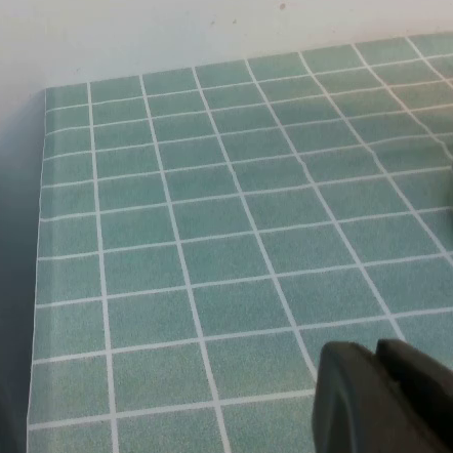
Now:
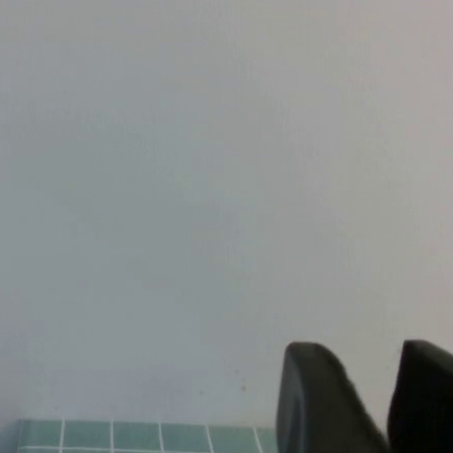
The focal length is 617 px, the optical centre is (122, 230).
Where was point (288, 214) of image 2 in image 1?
out of view
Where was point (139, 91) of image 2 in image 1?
out of view
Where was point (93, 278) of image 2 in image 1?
out of view
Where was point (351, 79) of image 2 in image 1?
out of view
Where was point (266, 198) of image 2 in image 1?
out of view
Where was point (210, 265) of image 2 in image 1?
out of view
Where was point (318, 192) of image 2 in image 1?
out of view
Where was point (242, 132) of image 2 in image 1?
out of view
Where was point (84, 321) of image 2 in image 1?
out of view
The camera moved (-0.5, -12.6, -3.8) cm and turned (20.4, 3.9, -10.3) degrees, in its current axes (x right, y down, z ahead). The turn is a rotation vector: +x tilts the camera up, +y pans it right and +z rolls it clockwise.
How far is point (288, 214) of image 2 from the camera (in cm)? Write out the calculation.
In image 1: out of view, so can't triangulate
Estimated depth ≈ 54.7 cm
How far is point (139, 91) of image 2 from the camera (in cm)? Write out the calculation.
In image 1: out of view, so can't triangulate
Estimated depth ≈ 49.6 cm
